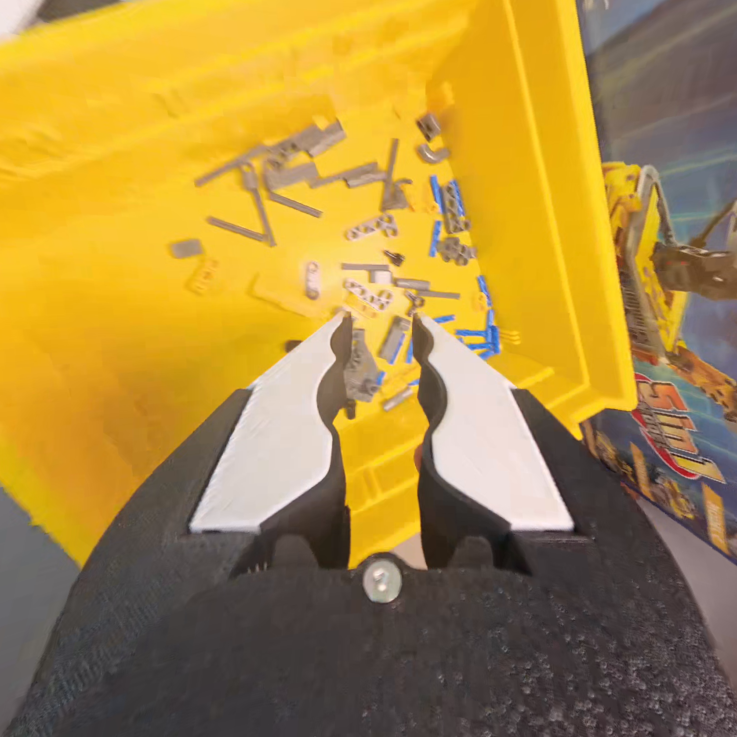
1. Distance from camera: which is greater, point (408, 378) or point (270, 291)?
point (408, 378)
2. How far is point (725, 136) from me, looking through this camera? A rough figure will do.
10 centimeters
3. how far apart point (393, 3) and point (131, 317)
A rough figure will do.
20 centimeters
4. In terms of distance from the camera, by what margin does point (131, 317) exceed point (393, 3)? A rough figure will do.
8 centimeters
